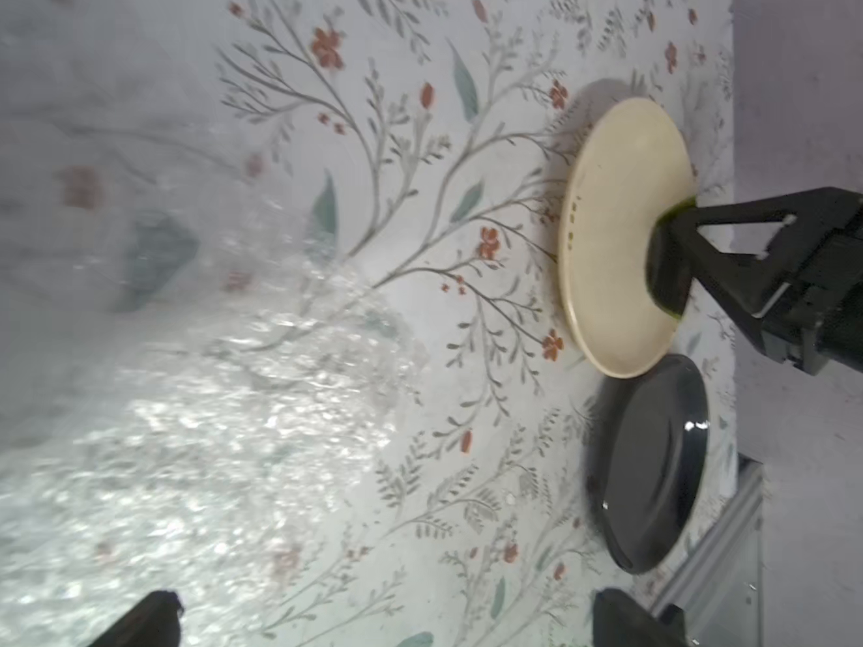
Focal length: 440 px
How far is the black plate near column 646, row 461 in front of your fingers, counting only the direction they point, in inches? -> 8.0 inches
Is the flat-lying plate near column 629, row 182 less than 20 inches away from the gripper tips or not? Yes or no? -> Yes
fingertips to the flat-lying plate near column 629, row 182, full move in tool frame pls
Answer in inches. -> 5.8 inches right, 2.3 inches up and 9.4 inches forward
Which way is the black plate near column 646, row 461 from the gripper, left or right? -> Right
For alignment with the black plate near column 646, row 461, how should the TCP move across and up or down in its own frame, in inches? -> 7.4 inches right and 4.9 inches down
